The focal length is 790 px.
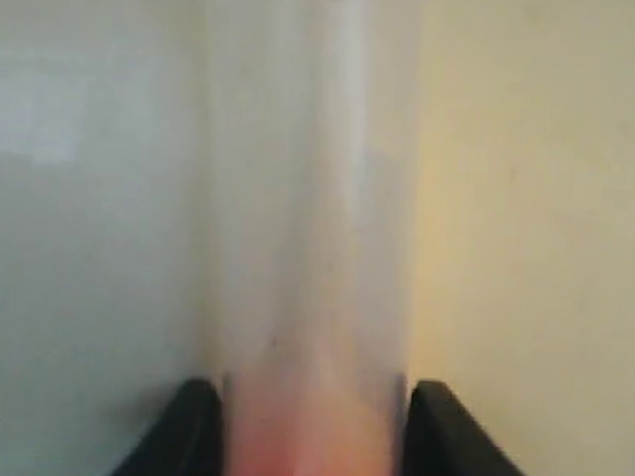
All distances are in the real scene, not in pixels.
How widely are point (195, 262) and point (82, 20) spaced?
3.7cm

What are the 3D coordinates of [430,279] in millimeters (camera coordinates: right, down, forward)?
(18, 6, 125)

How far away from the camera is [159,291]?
0.374 ft

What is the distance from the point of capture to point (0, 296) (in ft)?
0.343

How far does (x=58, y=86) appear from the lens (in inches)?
3.92

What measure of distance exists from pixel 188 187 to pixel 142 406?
0.034 m

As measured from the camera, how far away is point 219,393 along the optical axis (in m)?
0.118

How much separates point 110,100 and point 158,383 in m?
0.043

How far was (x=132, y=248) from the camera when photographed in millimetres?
110

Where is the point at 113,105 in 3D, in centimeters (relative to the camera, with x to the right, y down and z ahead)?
(-2.7, -1.7, 10.3)

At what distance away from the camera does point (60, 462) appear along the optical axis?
0.380ft

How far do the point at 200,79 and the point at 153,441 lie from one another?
0.047 m

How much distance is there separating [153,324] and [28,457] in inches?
1.01

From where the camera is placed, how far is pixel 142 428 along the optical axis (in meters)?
0.119

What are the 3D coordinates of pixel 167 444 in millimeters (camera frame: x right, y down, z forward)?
(-18, 25, 95)

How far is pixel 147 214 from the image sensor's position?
0.360 feet

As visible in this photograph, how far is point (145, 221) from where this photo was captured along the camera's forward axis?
110 mm

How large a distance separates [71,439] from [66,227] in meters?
0.032
